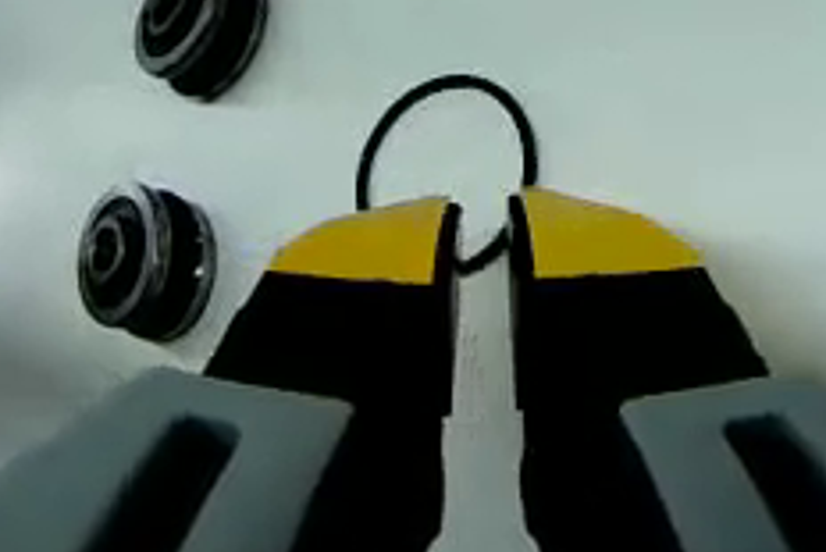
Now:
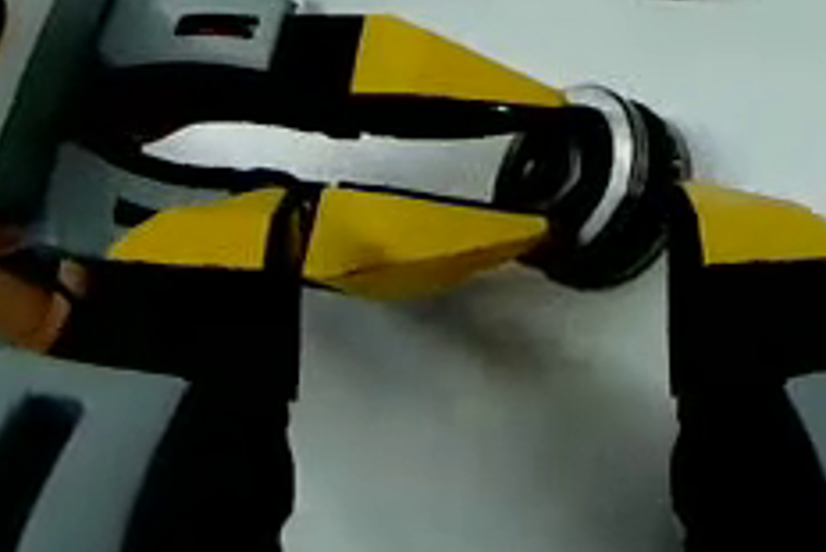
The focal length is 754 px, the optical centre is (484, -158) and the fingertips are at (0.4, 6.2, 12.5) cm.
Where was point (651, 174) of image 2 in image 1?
[174, 249]
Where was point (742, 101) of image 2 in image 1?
[241, 189]
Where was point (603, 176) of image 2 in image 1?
[139, 252]
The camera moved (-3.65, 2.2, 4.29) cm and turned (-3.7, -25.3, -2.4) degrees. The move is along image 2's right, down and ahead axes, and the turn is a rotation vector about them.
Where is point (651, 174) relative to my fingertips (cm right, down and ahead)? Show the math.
In image 1: (174, 249)
Lens distortion: too large to triangulate
Estimated depth: about 13.0 cm
Right of the camera: about 3.1 cm
Down from the camera: about 6.3 cm
Offset = (right, down, depth) - fingertips = (3.1, 6.3, 13.0) - (0.4, 6.2, 12.5) = (2.7, 0.1, 0.5) cm
Between the fingers? maybe
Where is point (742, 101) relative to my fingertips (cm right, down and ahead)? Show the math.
In image 1: (241, 189)
Lens distortion: too large to triangulate
Estimated depth: about 13.9 cm
Right of the camera: about 5.2 cm
Down from the camera: about 5.2 cm
Offset = (right, down, depth) - fingertips = (5.2, 5.2, 13.9) - (0.4, 6.2, 12.5) = (4.8, -1.0, 1.4) cm
Between the fingers? maybe
